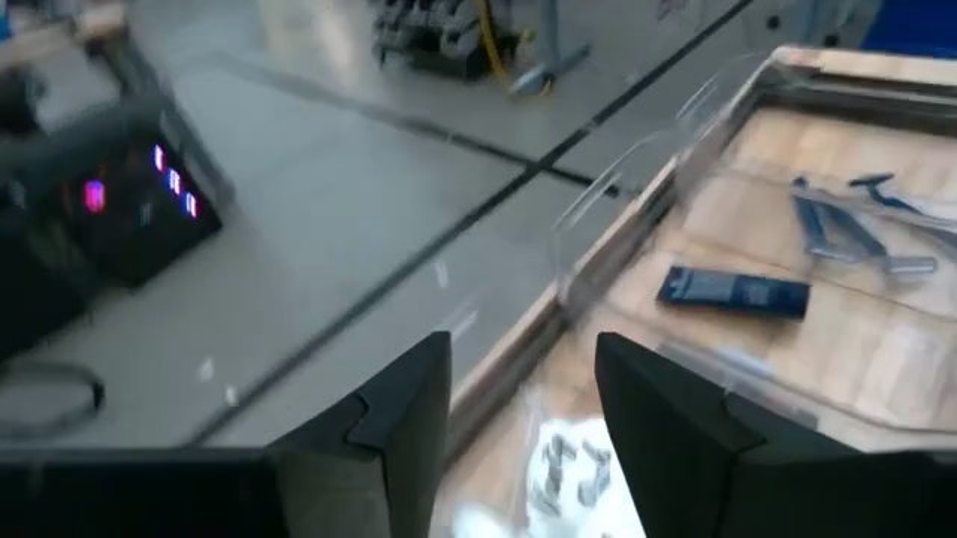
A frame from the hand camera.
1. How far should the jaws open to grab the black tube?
About 2.9 cm.
